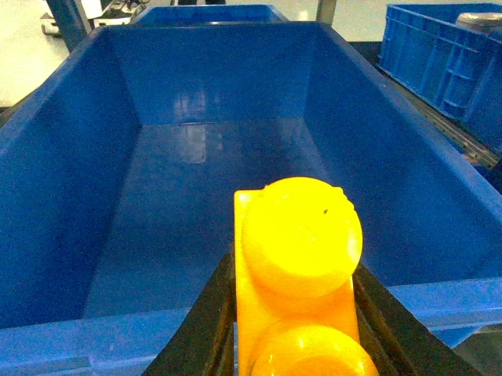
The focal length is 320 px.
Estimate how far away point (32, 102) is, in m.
0.30
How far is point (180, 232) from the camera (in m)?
0.41
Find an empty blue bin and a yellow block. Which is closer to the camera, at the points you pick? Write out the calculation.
Empty blue bin: at (204, 164), depth ≈ 50.8 cm
Yellow block: at (299, 273), depth ≈ 6.5 cm
Compare the depths: 6.5 < 50.8
Closer to the camera: yellow block
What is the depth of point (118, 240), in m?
0.39
